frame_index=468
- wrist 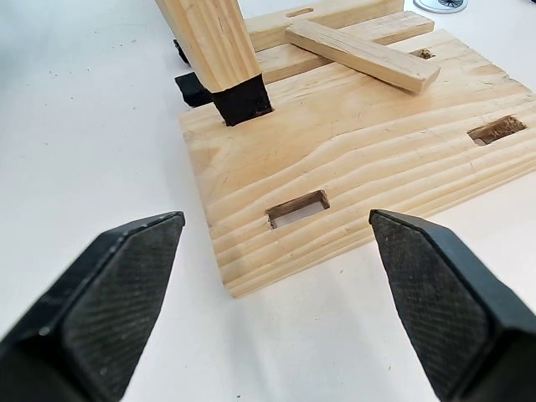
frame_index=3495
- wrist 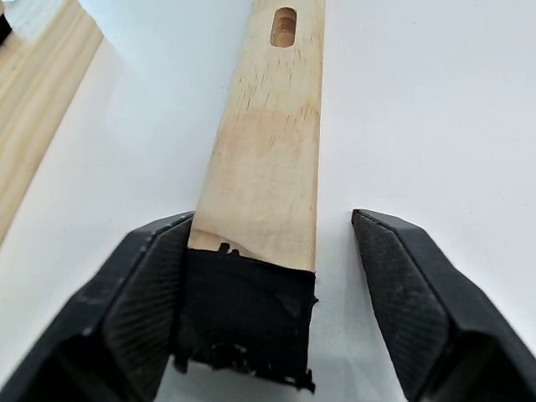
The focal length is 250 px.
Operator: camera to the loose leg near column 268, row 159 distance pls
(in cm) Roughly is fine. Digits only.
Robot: 9
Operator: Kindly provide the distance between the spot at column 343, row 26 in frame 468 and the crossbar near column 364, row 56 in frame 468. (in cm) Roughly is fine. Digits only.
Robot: 9
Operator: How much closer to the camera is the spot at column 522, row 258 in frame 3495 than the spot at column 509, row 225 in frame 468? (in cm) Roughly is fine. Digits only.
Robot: 6
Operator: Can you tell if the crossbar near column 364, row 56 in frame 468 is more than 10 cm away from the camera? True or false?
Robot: True.
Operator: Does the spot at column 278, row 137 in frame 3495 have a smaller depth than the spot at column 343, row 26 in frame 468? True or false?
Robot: True.
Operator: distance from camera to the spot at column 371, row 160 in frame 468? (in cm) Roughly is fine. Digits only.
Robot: 15
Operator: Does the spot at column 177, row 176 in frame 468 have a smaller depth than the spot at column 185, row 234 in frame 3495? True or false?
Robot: False.
